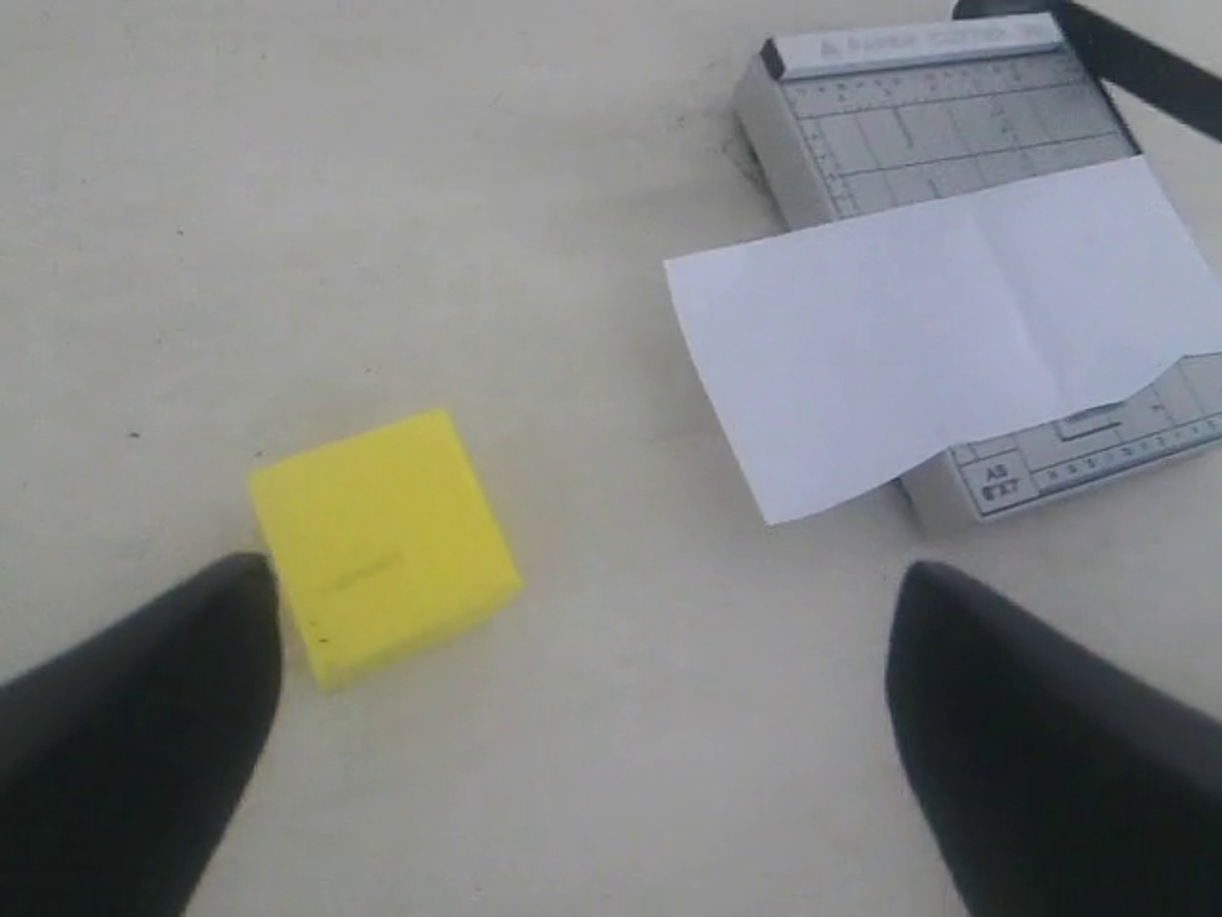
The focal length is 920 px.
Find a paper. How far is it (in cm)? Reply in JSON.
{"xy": [863, 344], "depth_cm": 36.3}
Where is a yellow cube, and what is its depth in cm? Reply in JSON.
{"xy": [392, 558], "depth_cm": 26.2}
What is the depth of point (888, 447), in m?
0.347
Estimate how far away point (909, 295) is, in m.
0.379
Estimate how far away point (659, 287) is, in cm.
39.4
